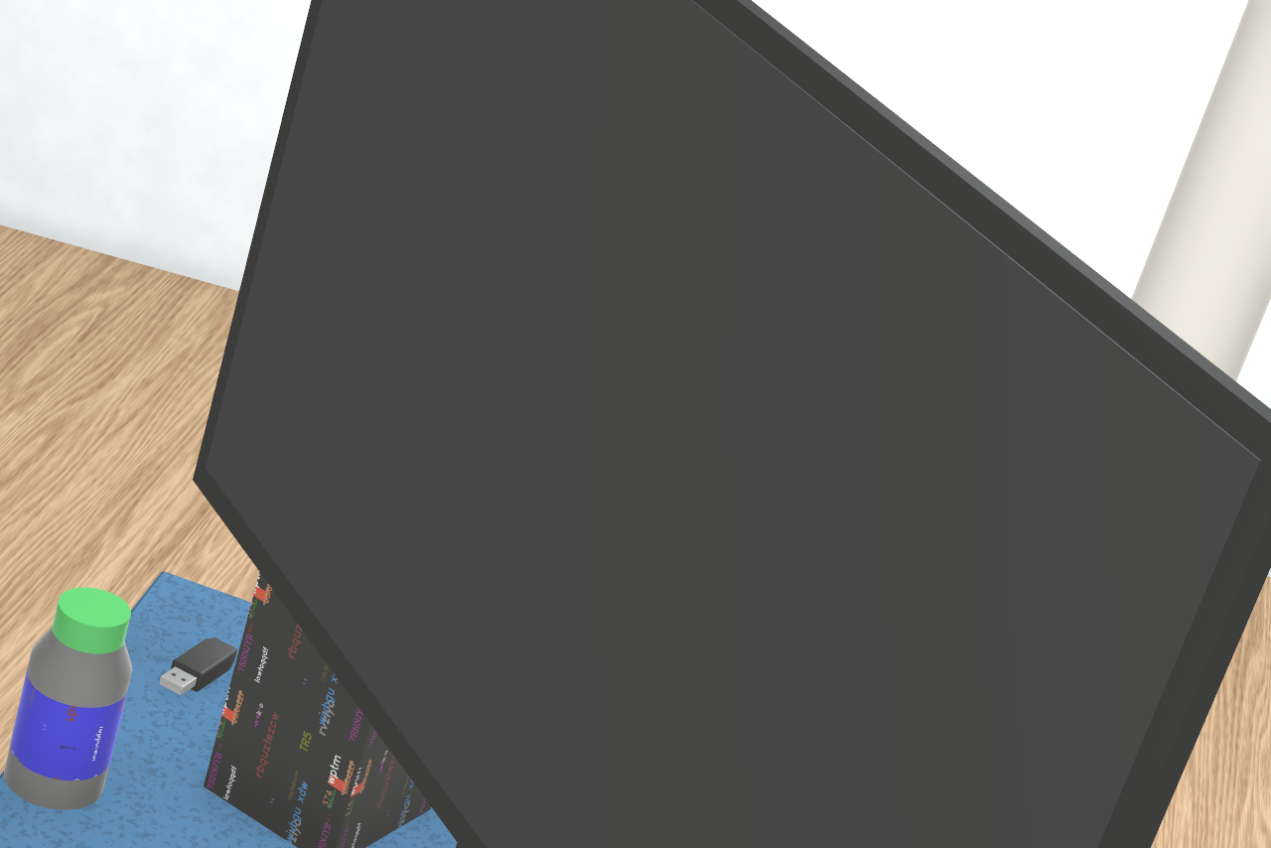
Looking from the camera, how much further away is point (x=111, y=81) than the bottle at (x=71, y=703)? 2.50 m
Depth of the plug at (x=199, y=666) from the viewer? 1.36 m
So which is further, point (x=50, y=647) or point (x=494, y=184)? Point (x=50, y=647)
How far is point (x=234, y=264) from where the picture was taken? 3.83 m
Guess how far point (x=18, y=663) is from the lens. 2.95 m
